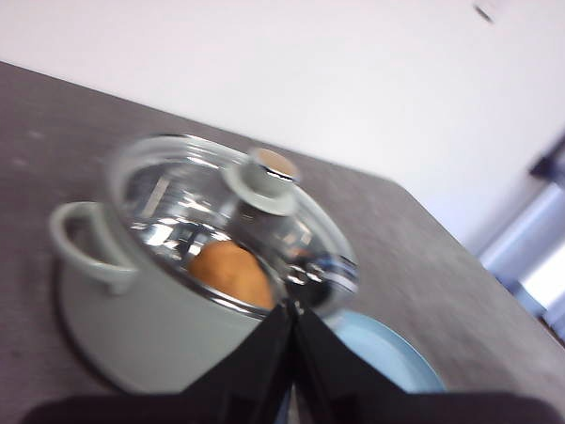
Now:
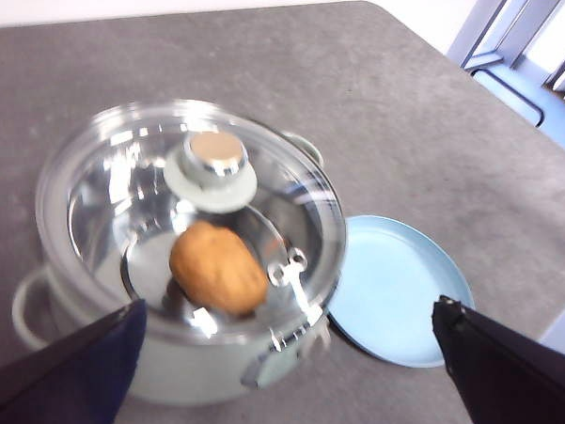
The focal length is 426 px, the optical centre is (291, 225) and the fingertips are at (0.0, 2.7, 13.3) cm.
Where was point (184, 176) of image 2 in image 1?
[242, 180]
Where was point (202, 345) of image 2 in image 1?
[217, 303]
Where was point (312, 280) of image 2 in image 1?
[319, 308]
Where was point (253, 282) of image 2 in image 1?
[261, 299]
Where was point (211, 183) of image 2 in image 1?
[263, 186]
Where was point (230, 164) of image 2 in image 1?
[285, 175]
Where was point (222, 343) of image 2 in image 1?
[233, 307]
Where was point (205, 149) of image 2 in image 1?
[268, 161]
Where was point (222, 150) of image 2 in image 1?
[281, 167]
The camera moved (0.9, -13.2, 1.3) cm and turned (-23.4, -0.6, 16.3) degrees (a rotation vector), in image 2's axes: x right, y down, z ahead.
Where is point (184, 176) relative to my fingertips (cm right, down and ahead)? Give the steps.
Same point in image 1: (242, 180)
Lens distortion: small
Without the rotation = (242, 180) rotated by (23.4, 0.6, -16.3) degrees = (201, 6)
Disparity in y = 6 - 176 = -170 px
Pixels from centre = 6 - 225 = -219 px
Depth = (focal length * move down - pixels from centre * move ahead) / disparity = (426 * (-13.2) - (-219) * 1.3) / (-170) = (-5623.2 - (-284.7)) / (-170) = -5338.5 / (-170) = 31.4 cm
Right of the camera = (x - centre x) * depth / focal length = (184 - 291) * 31.4 / 426 = -7.9 cm
Down from the camera = (y - centre y) * depth / focal length = (176 - 225) * 31.4 / 426 = -3.6 cm
Offset = (right, down, depth) - fingertips = (-7.9, -3.6, 31.4) - (0.0, 2.7, 13.3) = (-7.9, -6.3, 18.1) cm
Between the fingers? no
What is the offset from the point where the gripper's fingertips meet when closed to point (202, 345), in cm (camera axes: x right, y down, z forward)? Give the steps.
Same point in image 1: (217, 303)
Lens distortion: small
Without the rotation = (217, 303) rotated by (23.4, 0.6, -16.3) degrees = (222, 146)
Disparity in y = 146 - 345 = -199 px
Pixels from centre = 146 - 225 = -79 px
Depth = (focal length * move down - pixels from centre * move ahead) / disparity = (426 * (-13.2) - (-79) * 1.3) / (-199) = (-5623.2 - (-102.7)) / (-199) = -5520.5 / (-199) = 27.7 cm
Right of the camera = (x - centre x) * depth / focal length = (202 - 291) * 27.7 / 426 = -5.8 cm
Down from the camera = (y - centre y) * depth / focal length = (345 - 225) * 27.7 / 426 = 7.8 cm
Offset = (right, down, depth) - fingertips = (-5.8, 7.8, 27.7) - (0.0, 2.7, 13.3) = (-5.8, 5.1, 14.4) cm
Between the fingers? no
